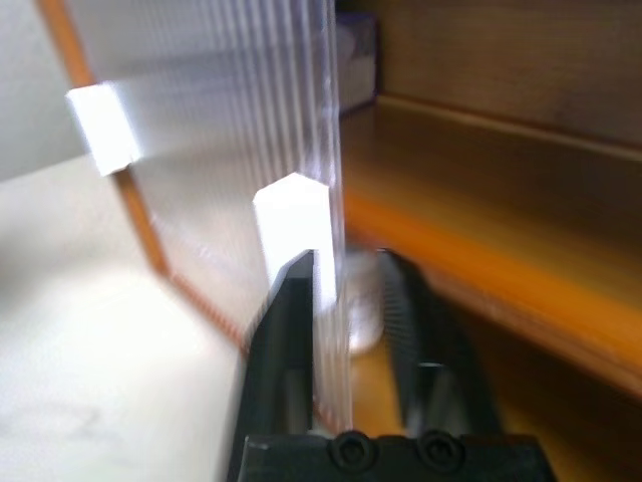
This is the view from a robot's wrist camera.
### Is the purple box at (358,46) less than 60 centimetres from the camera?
yes

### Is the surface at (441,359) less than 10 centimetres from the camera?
yes

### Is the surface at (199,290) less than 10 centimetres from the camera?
no

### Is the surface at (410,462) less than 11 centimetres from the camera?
yes

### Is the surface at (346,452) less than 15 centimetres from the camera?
yes

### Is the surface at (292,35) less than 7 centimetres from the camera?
no

